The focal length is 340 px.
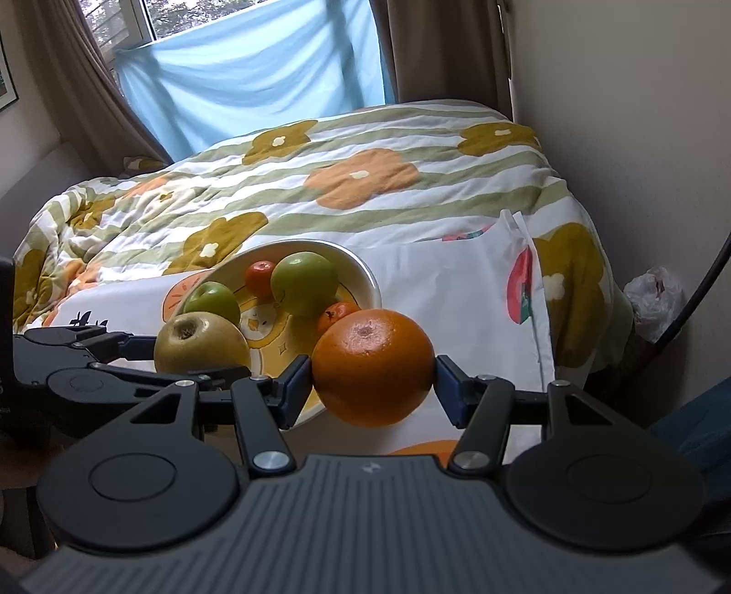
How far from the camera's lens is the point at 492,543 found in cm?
3.6

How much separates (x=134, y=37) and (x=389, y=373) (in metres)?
1.910

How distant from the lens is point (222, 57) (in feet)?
3.957

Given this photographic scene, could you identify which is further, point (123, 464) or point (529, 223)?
point (529, 223)

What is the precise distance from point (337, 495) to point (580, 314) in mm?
527

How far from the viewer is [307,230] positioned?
0.703m

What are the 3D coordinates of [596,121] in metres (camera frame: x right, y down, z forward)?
(0.573, -0.402, 0.649)

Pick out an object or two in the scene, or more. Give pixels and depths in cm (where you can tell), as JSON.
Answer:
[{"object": "orange", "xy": [372, 365], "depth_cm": 11.8}, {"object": "mandarin", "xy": [336, 312]}]

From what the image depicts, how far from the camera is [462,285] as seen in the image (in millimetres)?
287

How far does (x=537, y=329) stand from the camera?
0.200 meters

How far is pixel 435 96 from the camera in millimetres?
1242

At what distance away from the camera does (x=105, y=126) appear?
4.088 feet

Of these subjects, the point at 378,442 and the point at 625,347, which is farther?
the point at 625,347

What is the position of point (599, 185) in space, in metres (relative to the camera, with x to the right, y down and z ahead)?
(0.604, -0.251, 0.723)

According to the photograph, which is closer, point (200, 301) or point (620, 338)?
point (200, 301)

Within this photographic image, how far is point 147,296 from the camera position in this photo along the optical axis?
0.369m

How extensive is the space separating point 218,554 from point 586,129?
1007 millimetres

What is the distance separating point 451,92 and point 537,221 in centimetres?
93.4
